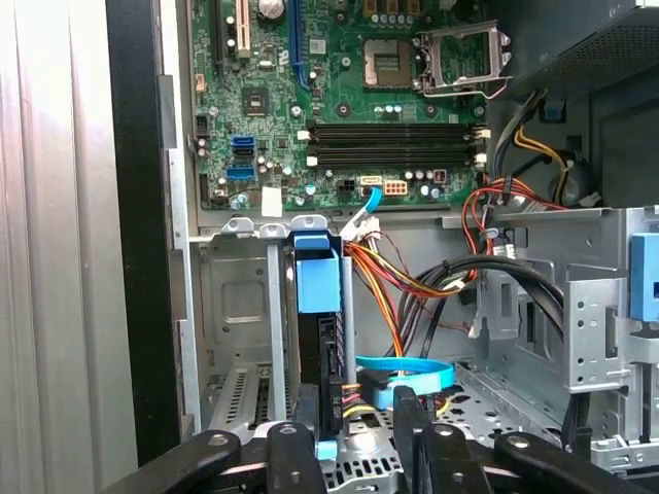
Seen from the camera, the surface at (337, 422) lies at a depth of 0.208 m.
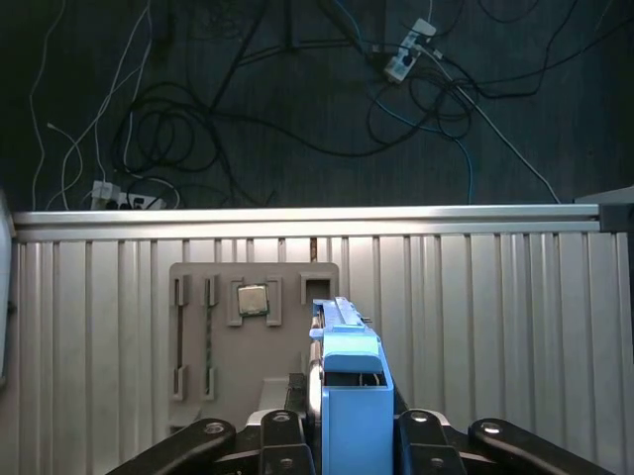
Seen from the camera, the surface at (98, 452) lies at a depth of 0.471 m.
